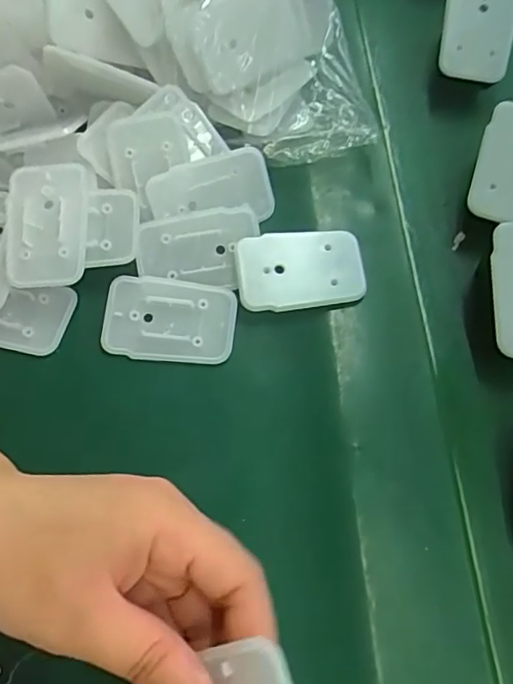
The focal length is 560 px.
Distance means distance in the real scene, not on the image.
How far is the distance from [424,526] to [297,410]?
3.19 inches

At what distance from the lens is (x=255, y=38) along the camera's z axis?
0.31m

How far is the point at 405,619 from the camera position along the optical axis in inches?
9.97

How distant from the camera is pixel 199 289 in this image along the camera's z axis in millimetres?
304

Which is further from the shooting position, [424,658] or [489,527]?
[489,527]

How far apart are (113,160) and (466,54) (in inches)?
8.66

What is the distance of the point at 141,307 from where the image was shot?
0.30m

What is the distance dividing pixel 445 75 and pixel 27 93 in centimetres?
24.8

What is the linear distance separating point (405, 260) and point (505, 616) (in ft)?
0.60

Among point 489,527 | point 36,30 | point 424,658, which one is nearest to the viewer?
point 424,658

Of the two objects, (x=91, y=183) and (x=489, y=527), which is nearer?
(x=489, y=527)

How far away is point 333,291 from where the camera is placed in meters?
0.30

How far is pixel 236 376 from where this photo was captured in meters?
0.30

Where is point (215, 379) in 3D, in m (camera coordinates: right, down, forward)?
(-0.022, 0.020, 0.297)

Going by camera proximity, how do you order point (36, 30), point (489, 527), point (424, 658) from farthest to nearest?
point (36, 30) → point (489, 527) → point (424, 658)

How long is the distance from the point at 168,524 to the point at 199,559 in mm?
15

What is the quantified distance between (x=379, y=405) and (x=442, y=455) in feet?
0.13

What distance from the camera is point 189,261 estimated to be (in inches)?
12.07

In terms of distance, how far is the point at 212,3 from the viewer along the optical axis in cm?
29.5

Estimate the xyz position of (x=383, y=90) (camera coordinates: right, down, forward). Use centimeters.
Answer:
(8.3, -16.5, 37.5)

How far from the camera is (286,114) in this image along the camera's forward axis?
0.33 metres

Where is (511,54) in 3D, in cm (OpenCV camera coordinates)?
(15.4, -17.4, 34.8)
